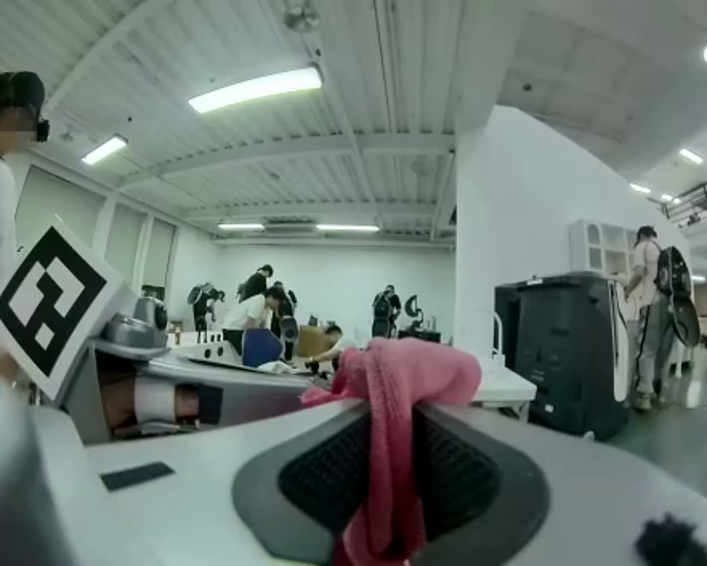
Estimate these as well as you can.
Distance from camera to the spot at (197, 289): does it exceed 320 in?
no
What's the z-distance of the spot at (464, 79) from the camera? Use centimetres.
It's 134.2 cm away.
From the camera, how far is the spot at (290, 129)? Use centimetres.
231.0 cm.
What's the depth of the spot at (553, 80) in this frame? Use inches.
Close to 120.3 in.
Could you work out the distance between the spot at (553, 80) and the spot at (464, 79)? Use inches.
About 183.7 in, straight-line.
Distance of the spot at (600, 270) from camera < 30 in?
no
